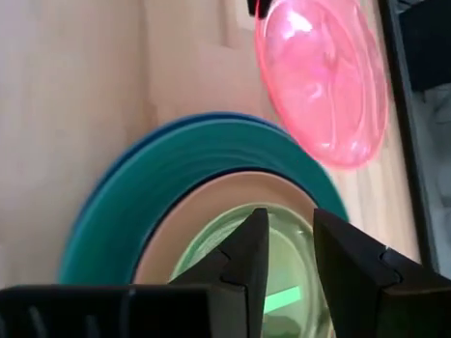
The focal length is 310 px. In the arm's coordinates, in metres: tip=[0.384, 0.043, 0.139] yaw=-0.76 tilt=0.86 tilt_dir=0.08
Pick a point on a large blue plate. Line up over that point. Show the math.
Large blue plate: at (118, 197)
Where the gripper would land: (175, 228)
Offset right in the picture ≈ -0.034 m
Offset up in the picture ≈ 0.016 m
Picture right, in the arm's axes = (cos(yaw), sin(yaw)) = (cos(-0.76), sin(-0.76)) = (0.725, -0.689)
Picture up, in the arm's axes = (-sin(yaw), cos(yaw)) = (0.689, 0.725)
Move = offset right · picture right + offset up · picture up = -0.034 · (0.725, -0.689) + 0.016 · (0.689, 0.725) = (-0.014, 0.035) m
New position = tip + move = (0.384, 0.043) + (-0.014, 0.035) = (0.370, 0.078) m
Distance to move = √((-0.014)² + 0.035²) = 0.038 m
Lined up already (within 0.02 m)? 0.038 ≥ 0.02, so no
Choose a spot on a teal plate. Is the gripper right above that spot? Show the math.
Teal plate: at (153, 197)
Where the gripper would land: (175, 228)
Offset right in the picture ≈ -0.012 m
Offset up in the picture ≈ 0.019 m
Picture right, in the arm's axes = (cos(yaw), sin(yaw)) = (cos(-0.76), sin(-0.76)) = (0.725, -0.689)
Picture up, in the arm's axes = (-sin(yaw), cos(yaw)) = (0.689, 0.725)
Move = offset right · picture right + offset up · picture up = -0.012 · (0.725, -0.689) + 0.019 · (0.689, 0.725) = (0.004, 0.022) m
New position = tip + move = (0.384, 0.043) + (0.004, 0.022) = (0.388, 0.065) m
Distance to move = √(0.004² + 0.022²) = 0.022 m
Lined up (within 0.02 m)? 0.022 ≥ 0.02, so no
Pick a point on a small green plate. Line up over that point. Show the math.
Small green plate: at (282, 251)
Where the gripper would land: (175, 228)
Offset right in the picture ≈ 0.101 m
Offset up in the picture ≈ -0.015 m
Picture right, in the arm's axes = (cos(yaw), sin(yaw)) = (cos(-0.76), sin(-0.76)) = (0.725, -0.689)
Picture up, in the arm's axes = (-sin(yaw), cos(yaw)) = (0.689, 0.725)
Move = offset right · picture right + offset up · picture up = 0.101 · (0.725, -0.689) + (-0.015) · (0.689, 0.725) = (0.063, -0.080) m
New position = tip + move = (0.384, 0.043) + (0.063, -0.080) = (0.447, -0.037) m
Distance to move = √(0.063² + (-0.080)²) = 0.102 m
Lined up already (within 0.02 m)? 0.102 ≥ 0.02, so no
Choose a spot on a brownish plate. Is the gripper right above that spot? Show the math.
Brownish plate: at (220, 208)
Where the gripper would land: (175, 228)
Offset right in the picture ≈ 0.034 m
Offset up in the picture ≈ 0.015 m
Picture right, in the arm's axes = (cos(yaw), sin(yaw)) = (cos(-0.76), sin(-0.76)) = (0.725, -0.689)
Picture up, in the arm's axes = (-sin(yaw), cos(yaw)) = (0.689, 0.725)
Move = offset right · picture right + offset up · picture up = 0.034 · (0.725, -0.689) + 0.015 · (0.689, 0.725) = (0.035, -0.013) m
New position = tip + move = (0.384, 0.043) + (0.035, -0.013) = (0.419, 0.030) m
Distance to move = √(0.035² + (-0.013)²) = 0.037 m
Lined up (within 0.02 m)? 0.037 ≥ 0.02, so no
